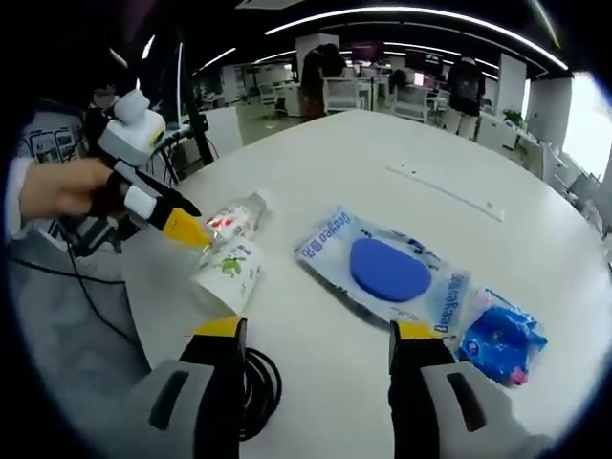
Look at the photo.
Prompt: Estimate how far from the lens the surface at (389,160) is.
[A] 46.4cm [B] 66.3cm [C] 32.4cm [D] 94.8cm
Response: A

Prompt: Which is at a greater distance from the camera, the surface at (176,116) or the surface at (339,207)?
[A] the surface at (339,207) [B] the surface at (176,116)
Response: B

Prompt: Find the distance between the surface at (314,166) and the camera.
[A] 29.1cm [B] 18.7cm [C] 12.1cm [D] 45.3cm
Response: D

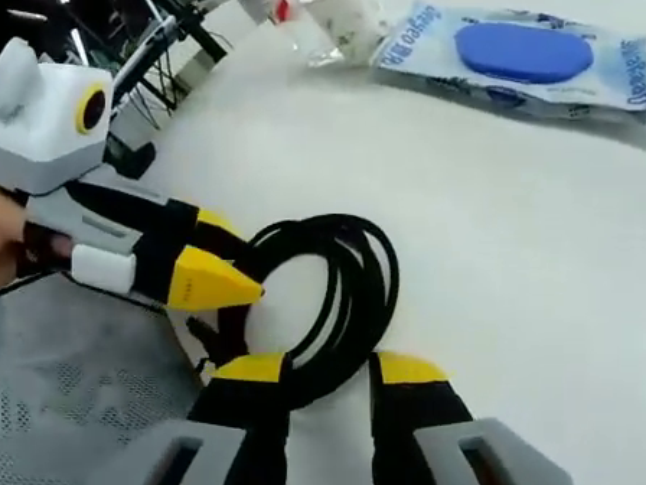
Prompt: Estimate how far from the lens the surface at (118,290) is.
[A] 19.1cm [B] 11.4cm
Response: B

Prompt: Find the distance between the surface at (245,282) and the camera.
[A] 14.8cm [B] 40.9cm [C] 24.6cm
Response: A

